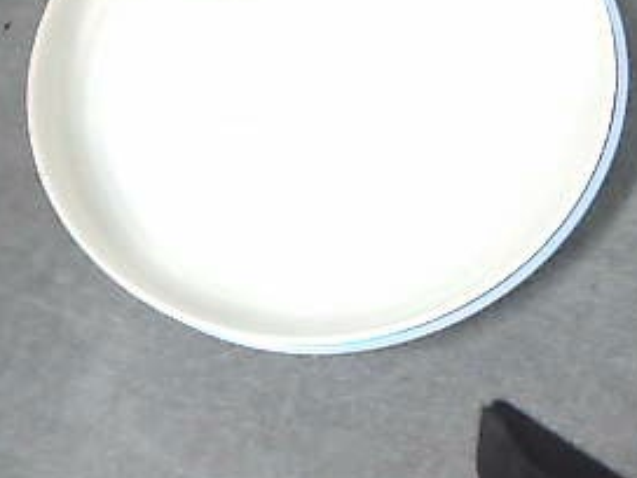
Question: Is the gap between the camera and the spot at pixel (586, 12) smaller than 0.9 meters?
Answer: yep

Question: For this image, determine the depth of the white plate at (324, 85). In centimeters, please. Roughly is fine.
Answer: 40 centimeters

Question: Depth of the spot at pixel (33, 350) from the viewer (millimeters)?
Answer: 386 millimeters

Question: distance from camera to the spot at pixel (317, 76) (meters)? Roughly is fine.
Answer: 0.40 meters

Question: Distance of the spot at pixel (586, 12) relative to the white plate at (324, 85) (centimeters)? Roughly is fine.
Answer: 10 centimeters

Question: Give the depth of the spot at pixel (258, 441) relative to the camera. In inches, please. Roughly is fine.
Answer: 14 inches

